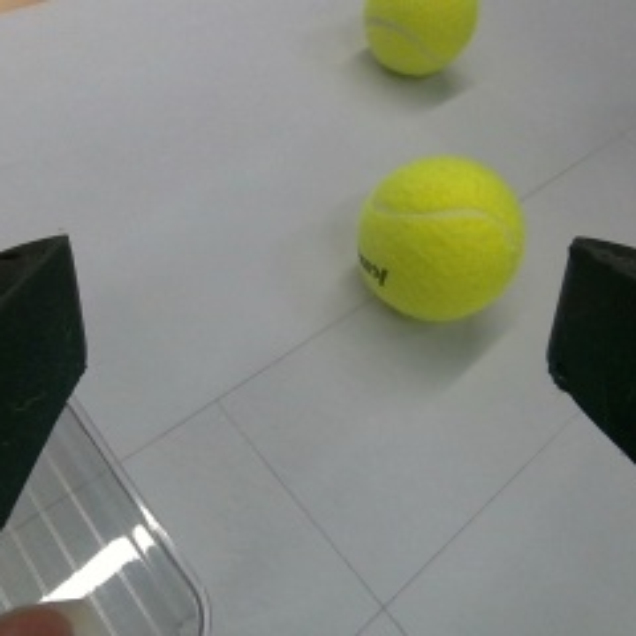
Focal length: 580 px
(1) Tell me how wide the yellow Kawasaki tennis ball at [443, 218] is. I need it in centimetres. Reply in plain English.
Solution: To fit around the yellow Kawasaki tennis ball at [443, 218], the fingers should spread 6.2 centimeters.
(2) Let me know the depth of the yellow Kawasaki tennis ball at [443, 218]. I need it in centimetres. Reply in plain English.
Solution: As far as I can tell, the yellow Kawasaki tennis ball at [443, 218] is 20.8 centimeters from the camera.
